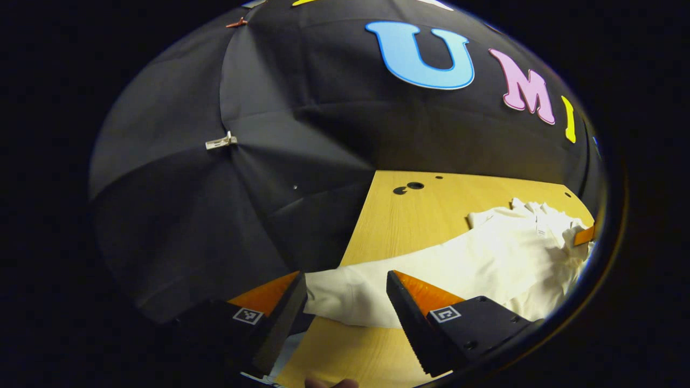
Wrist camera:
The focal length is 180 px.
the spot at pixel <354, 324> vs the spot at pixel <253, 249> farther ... the spot at pixel <253, 249>
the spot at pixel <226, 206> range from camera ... 41.4 centimetres
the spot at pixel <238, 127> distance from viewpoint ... 41.0 centimetres
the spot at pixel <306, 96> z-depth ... 44.7 centimetres
